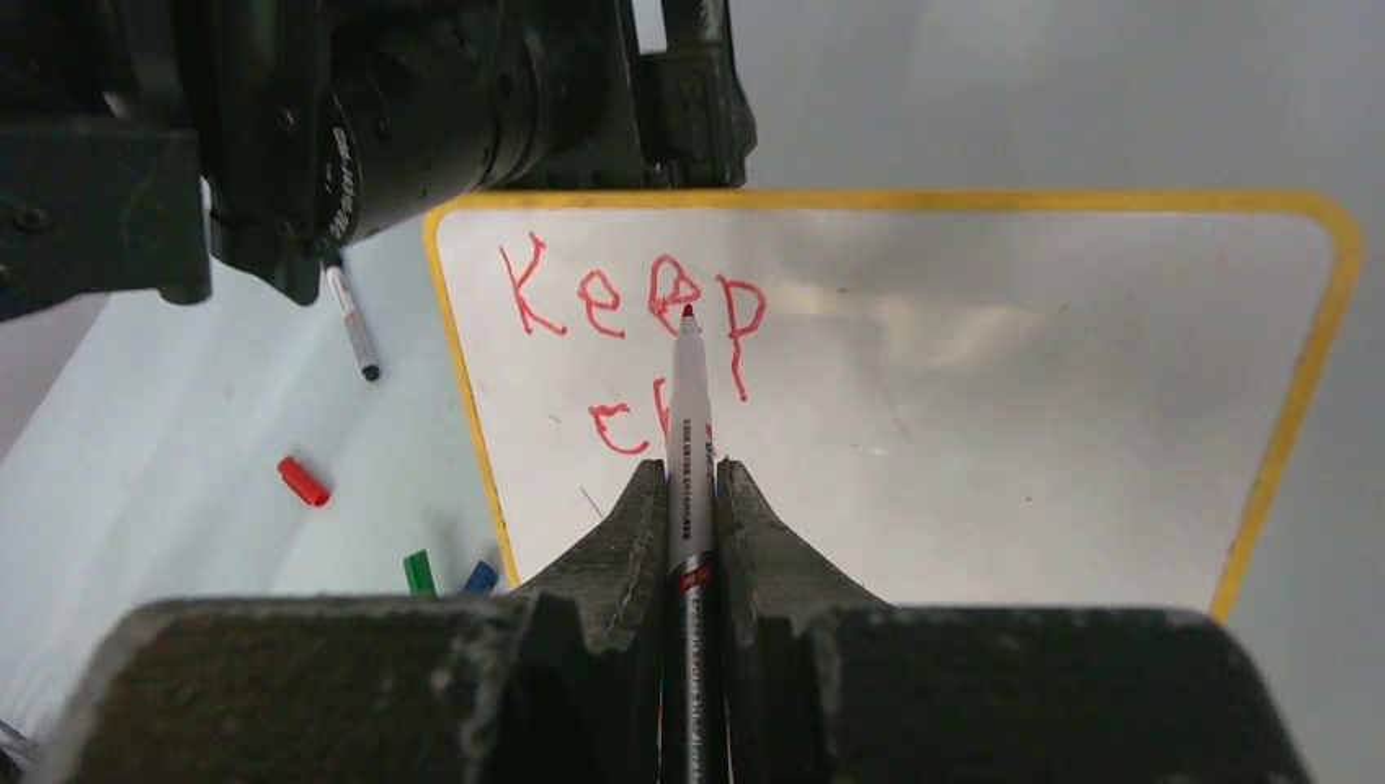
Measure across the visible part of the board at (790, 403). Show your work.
Physical span ≈ 30.1 cm
Edges: (464, 402), (1305, 405)
Span in pixels = √((1305 - 464)² + (405 - 402)²) = 841 px
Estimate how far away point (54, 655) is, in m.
0.452
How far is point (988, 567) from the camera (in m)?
0.261
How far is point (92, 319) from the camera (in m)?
0.569
